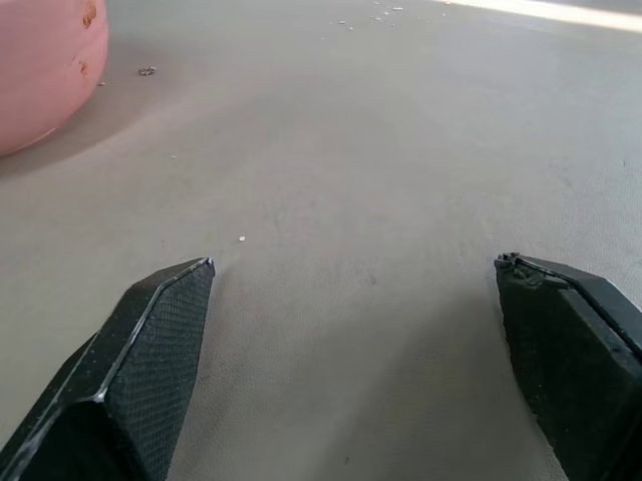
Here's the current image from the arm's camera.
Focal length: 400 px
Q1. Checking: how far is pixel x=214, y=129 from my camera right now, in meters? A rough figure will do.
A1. Around 0.16 meters

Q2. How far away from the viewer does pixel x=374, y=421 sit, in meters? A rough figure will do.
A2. Around 0.08 meters

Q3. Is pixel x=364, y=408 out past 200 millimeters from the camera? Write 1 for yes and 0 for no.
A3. 0

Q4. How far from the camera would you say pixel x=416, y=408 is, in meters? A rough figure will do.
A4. Around 0.09 meters

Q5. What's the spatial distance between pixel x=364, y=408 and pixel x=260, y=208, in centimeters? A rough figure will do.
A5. Around 7 centimeters

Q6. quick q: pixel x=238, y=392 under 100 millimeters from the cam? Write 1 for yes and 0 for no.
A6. 1

